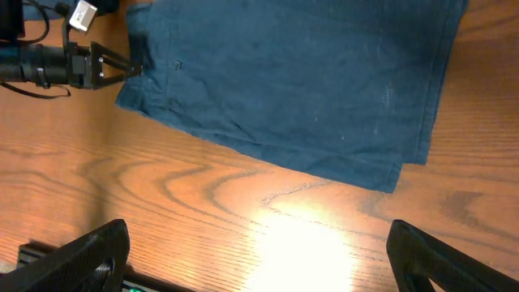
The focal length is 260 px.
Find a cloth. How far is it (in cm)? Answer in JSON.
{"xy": [300, 80], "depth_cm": 37.9}
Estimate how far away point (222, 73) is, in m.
0.415
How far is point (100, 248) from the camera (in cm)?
7.8
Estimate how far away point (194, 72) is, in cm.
43.1
